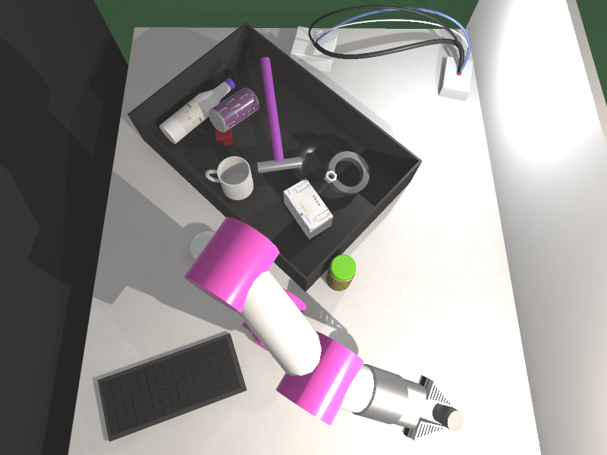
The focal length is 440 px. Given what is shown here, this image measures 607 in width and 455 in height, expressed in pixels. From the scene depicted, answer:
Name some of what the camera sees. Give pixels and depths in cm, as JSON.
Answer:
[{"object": "bowl", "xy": [314, 161], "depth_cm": 115.2}, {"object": "mug", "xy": [233, 176], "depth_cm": 113.4}, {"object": "hammer", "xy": [274, 127], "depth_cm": 109.4}]

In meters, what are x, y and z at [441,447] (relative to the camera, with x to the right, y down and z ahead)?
(0.295, 0.472, 0.932)

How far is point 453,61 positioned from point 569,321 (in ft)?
2.51

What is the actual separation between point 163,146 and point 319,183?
1.269 ft

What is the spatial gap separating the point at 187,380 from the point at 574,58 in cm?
101.0

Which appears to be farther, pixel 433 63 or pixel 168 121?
pixel 433 63

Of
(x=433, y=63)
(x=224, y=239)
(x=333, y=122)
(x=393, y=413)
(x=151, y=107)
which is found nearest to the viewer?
(x=224, y=239)

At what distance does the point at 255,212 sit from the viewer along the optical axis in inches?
43.51

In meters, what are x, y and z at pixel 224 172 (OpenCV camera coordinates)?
(-0.200, -0.139, 1.100)

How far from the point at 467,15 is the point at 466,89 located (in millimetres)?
1185

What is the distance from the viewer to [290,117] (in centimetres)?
120.3

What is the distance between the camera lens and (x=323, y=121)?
3.936 feet

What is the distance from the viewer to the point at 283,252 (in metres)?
1.07

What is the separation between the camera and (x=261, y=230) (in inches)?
42.86

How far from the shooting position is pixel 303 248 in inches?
42.33

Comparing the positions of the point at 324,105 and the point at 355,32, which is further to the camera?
the point at 355,32

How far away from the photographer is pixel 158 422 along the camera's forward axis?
92.7 centimetres

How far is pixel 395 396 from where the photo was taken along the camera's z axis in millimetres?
635
